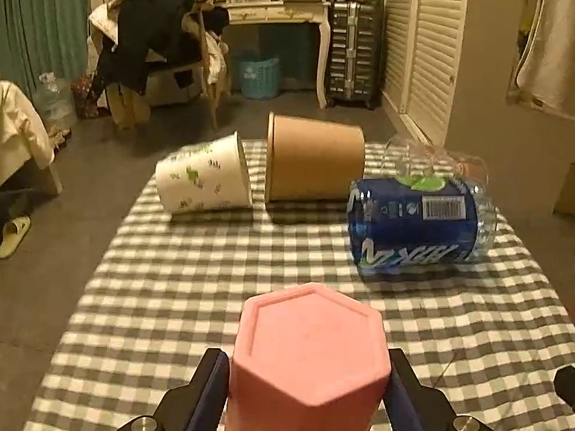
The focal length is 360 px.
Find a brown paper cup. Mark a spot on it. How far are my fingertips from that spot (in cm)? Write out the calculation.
Where the fingertips would meet: at (303, 359), depth ≈ 13.1 cm
Brown paper cup: at (314, 160), depth ≈ 30.7 cm
Ahead = object depth − fingertip depth = 30.7 − 13.1 = 17.6 cm
Right of the fingertips ≈ 1.0 cm
Down from the fingertips ≈ -12.8 cm
Distance = √(ahead² + right² + down²) = √(17.6² + 1.0² + (-12.8)²) = 21.8 cm
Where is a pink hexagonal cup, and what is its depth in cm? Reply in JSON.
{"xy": [311, 367], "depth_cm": 10.4}
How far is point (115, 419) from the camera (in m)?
0.178
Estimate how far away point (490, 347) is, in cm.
22.0
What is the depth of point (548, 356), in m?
0.213
